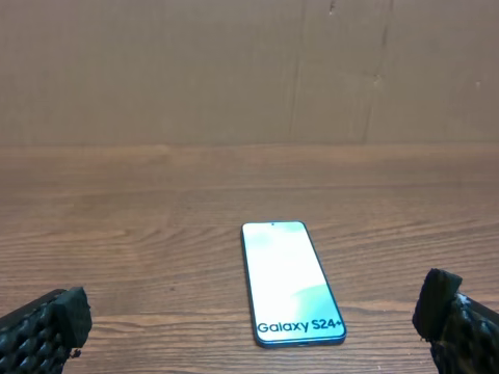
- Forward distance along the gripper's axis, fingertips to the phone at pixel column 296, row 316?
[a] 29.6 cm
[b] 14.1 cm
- b
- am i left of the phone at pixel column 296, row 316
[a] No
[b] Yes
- b
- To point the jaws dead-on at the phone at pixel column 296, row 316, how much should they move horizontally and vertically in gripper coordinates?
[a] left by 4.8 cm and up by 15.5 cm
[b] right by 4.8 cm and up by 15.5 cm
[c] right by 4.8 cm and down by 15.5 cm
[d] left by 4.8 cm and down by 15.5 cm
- c
